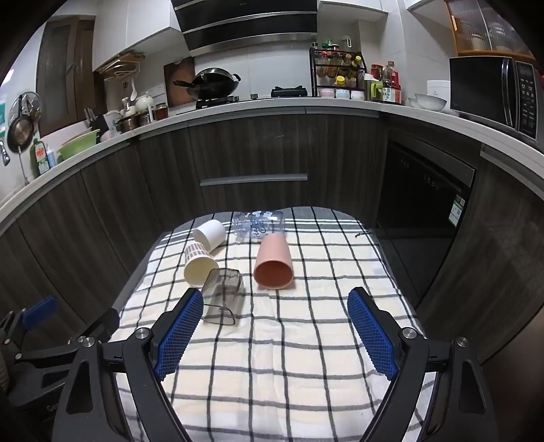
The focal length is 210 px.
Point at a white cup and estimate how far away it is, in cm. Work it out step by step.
Position in the image: (210, 234)
Opposite edges: (202, 224), (218, 245)
Apparent span = √((218 − 202)² + (245 − 224)²) = 26 px
True span ≈ 6.4 cm
Distance from the camera = focal length × true span / apparent span = 210 × 6.4 / 26 = 51.7 cm
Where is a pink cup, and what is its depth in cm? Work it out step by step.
Position in the image: (272, 270)
Opposite edges: (273, 233), (273, 289)
Apparent span = 289 − 233 = 56 px
True span ≈ 11.8 cm
Distance from the camera = focal length × true span / apparent span = 210 × 11.8 / 56 = 44.2 cm
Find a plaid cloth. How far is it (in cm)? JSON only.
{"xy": [291, 372], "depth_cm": 26.1}
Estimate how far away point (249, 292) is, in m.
0.398
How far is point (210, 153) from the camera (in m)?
1.006
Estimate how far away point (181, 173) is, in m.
1.080
